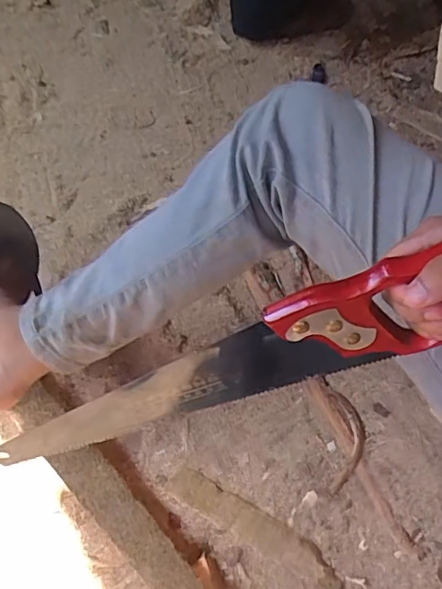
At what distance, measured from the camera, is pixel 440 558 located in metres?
0.54

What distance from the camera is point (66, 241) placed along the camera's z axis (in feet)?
2.87

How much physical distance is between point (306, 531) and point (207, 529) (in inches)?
4.60

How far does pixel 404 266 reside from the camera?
319 millimetres

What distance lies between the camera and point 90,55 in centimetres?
113.8

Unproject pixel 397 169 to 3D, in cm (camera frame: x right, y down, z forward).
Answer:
(15.9, -10.9, 46.4)

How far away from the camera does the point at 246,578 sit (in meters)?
0.57

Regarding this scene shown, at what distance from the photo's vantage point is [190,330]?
764 millimetres

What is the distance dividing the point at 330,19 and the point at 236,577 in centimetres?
107.0

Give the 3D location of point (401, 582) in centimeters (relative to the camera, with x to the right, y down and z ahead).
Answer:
(20.0, 32.0, 53.4)

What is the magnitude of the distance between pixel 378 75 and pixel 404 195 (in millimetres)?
683

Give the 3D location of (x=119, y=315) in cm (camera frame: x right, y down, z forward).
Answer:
(-9.7, 2.5, 54.8)

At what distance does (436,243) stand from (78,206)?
698 mm

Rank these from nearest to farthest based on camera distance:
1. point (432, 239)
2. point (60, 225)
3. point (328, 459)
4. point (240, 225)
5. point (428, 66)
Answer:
point (432, 239)
point (240, 225)
point (328, 459)
point (60, 225)
point (428, 66)

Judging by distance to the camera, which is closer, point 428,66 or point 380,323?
point 380,323

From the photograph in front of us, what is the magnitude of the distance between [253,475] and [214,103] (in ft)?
2.26

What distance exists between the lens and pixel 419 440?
2.015ft

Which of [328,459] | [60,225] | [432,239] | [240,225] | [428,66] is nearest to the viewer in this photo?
[432,239]

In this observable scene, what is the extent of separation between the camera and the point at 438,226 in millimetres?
327

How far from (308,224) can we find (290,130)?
8.3 centimetres

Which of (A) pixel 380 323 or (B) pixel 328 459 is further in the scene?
(B) pixel 328 459

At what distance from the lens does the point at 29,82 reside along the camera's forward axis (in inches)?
43.43

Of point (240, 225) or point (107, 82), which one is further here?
point (107, 82)
